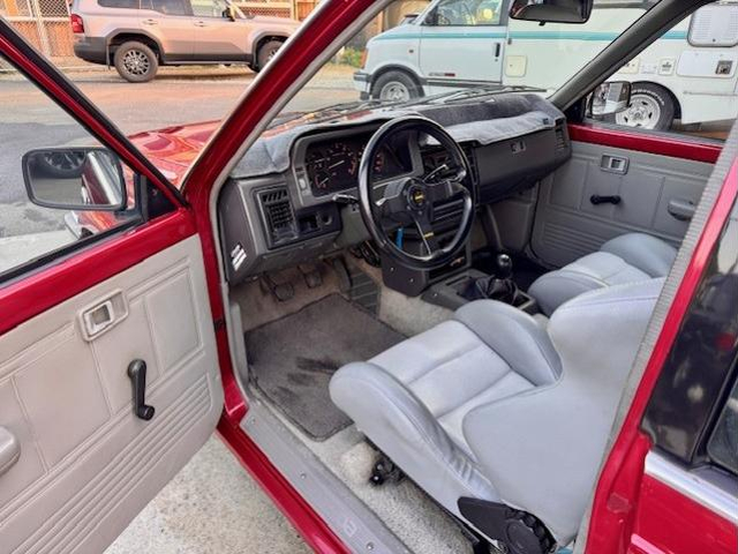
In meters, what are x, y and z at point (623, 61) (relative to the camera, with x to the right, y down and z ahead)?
(1.15, -0.98, 2.48)

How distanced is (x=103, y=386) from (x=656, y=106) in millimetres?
4364

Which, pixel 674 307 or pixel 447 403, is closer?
pixel 674 307

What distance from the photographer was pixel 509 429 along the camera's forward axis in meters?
1.07

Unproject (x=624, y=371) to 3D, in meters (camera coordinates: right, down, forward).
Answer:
(0.39, 0.15, 0.84)

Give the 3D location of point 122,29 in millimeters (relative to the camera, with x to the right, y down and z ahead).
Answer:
(-3932, -3950, 8711)

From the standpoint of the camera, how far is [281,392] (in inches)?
85.5

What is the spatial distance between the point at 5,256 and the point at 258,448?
0.91m

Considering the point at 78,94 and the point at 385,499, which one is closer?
the point at 78,94

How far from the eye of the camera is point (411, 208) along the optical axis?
6.08 feet

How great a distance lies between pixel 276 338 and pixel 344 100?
1260 millimetres

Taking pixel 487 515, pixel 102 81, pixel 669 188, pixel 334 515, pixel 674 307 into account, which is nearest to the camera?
pixel 674 307

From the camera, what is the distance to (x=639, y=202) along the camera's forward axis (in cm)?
261

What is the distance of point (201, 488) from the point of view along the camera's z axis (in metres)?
1.87

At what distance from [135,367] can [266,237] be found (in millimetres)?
731

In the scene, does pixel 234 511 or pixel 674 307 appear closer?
pixel 674 307

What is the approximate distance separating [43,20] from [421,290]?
7.17 metres

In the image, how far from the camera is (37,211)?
4.02ft

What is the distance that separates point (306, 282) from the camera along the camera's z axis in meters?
2.78

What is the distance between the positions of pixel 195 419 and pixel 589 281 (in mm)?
1514

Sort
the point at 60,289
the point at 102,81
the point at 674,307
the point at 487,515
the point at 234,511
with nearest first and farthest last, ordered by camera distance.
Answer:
the point at 674,307
the point at 60,289
the point at 487,515
the point at 234,511
the point at 102,81

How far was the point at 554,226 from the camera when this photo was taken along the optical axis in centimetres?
297

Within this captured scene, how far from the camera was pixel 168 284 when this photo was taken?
134 cm
